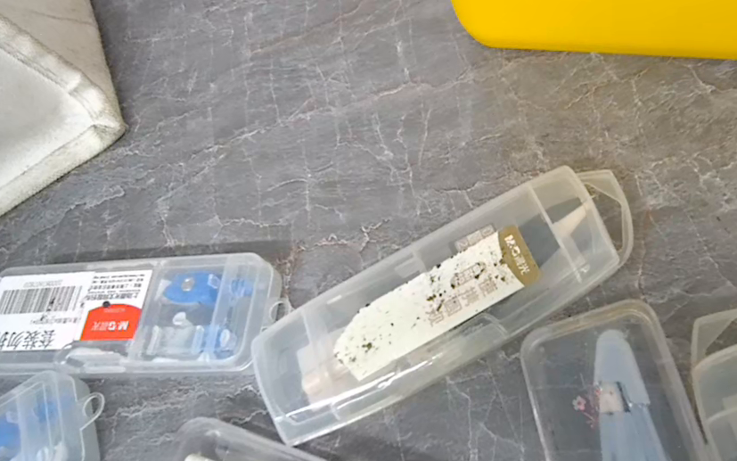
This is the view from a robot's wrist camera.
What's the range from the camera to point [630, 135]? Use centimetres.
about 21.7 cm
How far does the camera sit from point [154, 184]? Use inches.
about 12.0 in
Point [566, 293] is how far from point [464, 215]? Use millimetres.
about 46 mm
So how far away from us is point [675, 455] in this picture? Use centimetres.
about 16.5 cm
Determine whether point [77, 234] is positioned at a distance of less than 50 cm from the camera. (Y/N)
Y
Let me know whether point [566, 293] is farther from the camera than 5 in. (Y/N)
Y
